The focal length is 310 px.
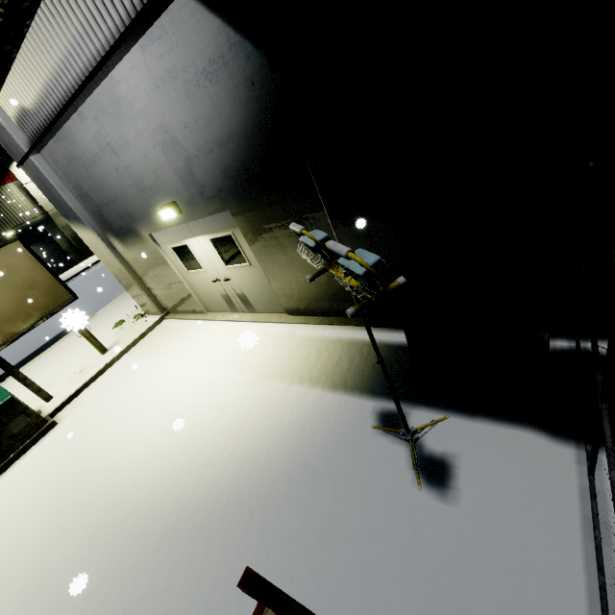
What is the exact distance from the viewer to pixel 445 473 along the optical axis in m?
3.14

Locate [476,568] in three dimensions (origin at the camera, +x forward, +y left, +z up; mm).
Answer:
(2496, -1369, -2118)

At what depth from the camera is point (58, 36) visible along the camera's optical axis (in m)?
4.79

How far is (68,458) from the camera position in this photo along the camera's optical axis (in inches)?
231

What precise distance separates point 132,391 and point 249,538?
489 cm

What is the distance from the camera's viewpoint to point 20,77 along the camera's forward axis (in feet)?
19.1

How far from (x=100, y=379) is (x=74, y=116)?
604 cm

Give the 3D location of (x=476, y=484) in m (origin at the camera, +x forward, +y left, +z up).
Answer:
(2.95, -1.62, -1.70)

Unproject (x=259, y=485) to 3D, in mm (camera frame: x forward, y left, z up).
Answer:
(3846, 595, -2229)

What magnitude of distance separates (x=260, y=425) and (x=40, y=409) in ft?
22.2

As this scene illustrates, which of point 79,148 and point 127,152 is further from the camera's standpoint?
point 79,148

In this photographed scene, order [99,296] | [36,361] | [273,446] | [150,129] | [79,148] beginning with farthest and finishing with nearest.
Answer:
[99,296]
[36,361]
[79,148]
[150,129]
[273,446]

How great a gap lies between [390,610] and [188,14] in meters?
6.44

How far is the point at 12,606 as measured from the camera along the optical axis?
12.8 feet

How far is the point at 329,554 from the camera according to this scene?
9.76 ft

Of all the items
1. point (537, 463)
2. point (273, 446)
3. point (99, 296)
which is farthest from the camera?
point (99, 296)

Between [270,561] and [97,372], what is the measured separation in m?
7.30

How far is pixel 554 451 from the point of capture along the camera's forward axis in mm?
2924

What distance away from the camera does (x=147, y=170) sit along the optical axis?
5.84 metres

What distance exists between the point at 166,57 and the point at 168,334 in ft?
20.9

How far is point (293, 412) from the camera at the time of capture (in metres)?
4.57

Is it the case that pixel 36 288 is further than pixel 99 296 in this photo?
No

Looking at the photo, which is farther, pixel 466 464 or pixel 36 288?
pixel 36 288
